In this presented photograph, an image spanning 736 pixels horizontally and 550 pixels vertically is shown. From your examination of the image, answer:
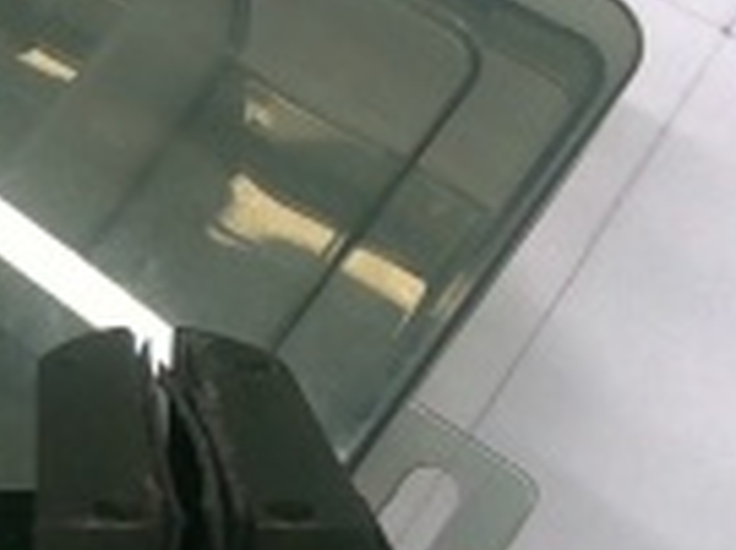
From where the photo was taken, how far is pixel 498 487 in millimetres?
133

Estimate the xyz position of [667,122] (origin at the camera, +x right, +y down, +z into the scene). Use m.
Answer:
(0.041, -0.021, 0.190)

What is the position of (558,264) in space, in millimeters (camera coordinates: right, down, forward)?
(25, -1, 181)

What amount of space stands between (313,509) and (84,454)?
1.8 centimetres

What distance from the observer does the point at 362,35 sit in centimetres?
18.8

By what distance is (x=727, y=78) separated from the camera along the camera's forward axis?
194mm

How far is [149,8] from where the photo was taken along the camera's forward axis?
0.478ft

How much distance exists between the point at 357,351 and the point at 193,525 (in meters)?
0.08

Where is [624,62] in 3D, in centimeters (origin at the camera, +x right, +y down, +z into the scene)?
(2.6, -2.2, 13.9)

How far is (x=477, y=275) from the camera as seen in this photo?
13.7cm

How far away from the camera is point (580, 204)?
184 mm

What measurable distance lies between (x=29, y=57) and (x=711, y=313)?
105mm

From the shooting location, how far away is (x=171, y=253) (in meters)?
0.17

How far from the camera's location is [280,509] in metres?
0.08

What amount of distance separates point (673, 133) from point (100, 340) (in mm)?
107

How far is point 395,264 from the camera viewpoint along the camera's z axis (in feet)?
0.58

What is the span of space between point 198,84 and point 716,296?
3.08 inches
